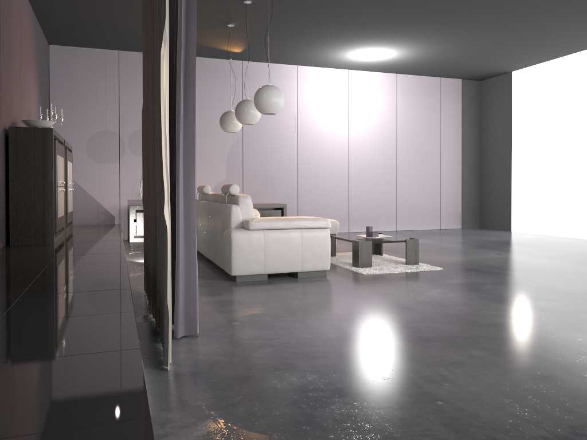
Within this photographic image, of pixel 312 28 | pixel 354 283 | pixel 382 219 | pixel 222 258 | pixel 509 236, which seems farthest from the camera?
pixel 382 219

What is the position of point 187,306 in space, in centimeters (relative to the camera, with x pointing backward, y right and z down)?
(-274, -57, 60)

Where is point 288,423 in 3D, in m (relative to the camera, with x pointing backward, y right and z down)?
(-1.75, -0.02, 0.79)

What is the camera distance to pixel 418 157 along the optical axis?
32.3 feet

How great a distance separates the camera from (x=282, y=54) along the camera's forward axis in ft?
27.2

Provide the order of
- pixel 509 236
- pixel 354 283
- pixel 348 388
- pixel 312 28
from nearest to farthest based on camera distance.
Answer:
pixel 348 388 < pixel 354 283 < pixel 312 28 < pixel 509 236

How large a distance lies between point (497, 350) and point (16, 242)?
4086mm

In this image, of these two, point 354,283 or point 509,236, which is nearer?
point 354,283

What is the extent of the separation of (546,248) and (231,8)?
516 centimetres

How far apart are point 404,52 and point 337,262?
168 inches

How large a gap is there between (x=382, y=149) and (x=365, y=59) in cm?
181

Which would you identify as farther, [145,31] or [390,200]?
[390,200]

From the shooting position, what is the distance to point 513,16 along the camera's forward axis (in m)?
6.46

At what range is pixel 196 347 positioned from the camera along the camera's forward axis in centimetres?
259

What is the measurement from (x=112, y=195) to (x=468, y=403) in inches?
279

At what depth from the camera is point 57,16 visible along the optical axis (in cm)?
645

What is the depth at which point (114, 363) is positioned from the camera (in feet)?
4.85

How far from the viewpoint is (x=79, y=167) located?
7846 mm

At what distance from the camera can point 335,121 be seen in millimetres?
9263

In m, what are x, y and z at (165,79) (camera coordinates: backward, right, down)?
(-2.27, -0.57, -0.51)

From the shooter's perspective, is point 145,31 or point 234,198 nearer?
point 145,31

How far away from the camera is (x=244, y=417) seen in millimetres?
1790

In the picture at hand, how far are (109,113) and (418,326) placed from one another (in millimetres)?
6518
